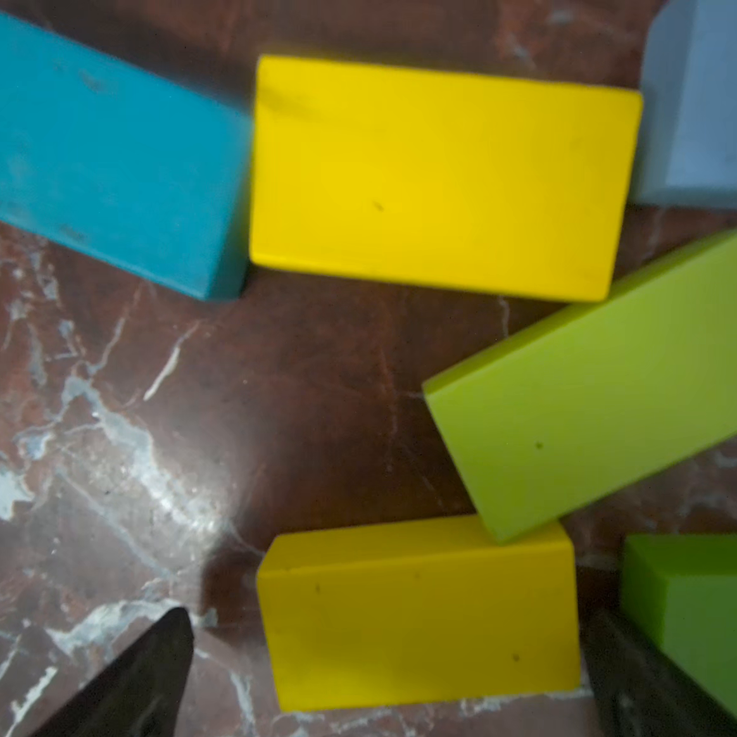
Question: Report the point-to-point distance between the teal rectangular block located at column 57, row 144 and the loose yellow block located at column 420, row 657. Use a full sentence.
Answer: From the teal rectangular block located at column 57, row 144 to the loose yellow block located at column 420, row 657 it is 0.108 m.

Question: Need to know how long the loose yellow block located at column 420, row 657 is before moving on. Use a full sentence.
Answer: The real-world length of the loose yellow block located at column 420, row 657 comes to approximately 0.060 m.

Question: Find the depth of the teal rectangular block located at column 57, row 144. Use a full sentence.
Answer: The camera is separated from the teal rectangular block located at column 57, row 144 by 0.071 m.

